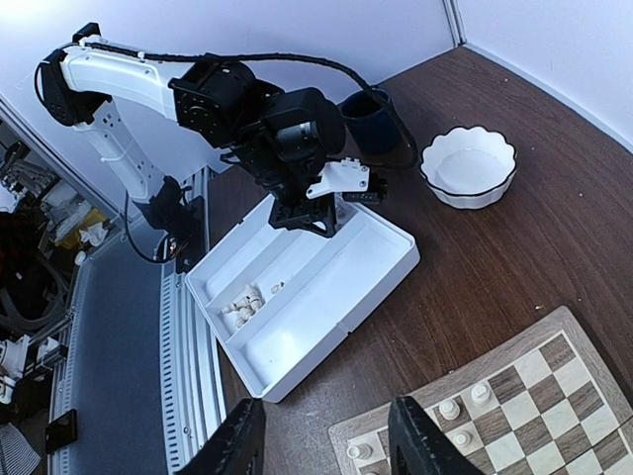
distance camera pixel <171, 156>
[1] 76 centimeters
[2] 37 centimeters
[1]
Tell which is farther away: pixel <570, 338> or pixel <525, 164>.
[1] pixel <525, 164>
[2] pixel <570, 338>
[1]
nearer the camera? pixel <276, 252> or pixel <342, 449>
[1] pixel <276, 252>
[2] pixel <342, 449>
[2]
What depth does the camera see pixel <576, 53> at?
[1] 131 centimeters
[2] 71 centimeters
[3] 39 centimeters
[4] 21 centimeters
[3]
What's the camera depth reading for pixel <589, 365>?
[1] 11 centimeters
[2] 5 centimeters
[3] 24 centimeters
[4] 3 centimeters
[3]
